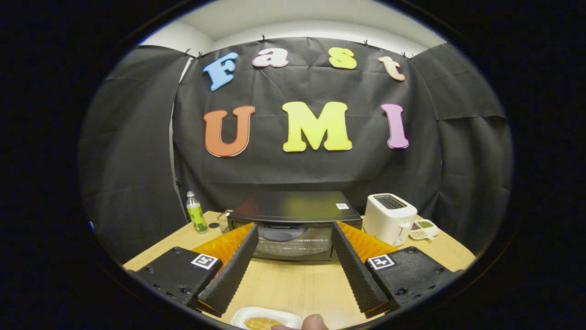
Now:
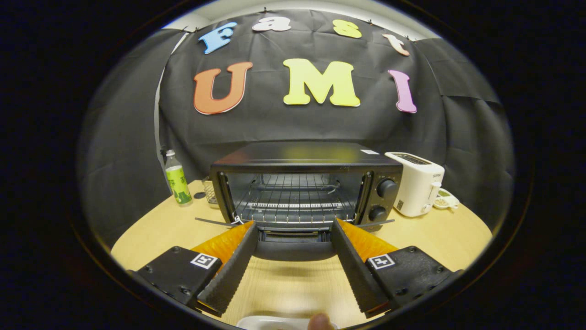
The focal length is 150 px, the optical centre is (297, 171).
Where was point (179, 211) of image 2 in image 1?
[197, 236]
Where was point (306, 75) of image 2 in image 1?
[302, 121]
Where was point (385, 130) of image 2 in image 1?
[376, 169]
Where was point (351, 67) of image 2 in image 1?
[345, 106]
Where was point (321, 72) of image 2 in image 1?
[316, 116]
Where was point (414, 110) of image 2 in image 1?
[405, 144]
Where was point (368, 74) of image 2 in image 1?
[361, 111]
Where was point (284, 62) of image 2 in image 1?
[283, 107]
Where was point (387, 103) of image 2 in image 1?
[379, 142]
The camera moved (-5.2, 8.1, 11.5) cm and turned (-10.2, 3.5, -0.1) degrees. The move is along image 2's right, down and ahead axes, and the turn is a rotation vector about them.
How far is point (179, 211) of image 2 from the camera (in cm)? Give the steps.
Match in image 1: (197, 236)
Lens distortion: too large to triangulate
Depth by eye ≈ 35.4 cm
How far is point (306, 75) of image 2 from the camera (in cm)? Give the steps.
Match in image 1: (302, 121)
Lens distortion: too large to triangulate
Depth by eye ≈ 54.3 cm
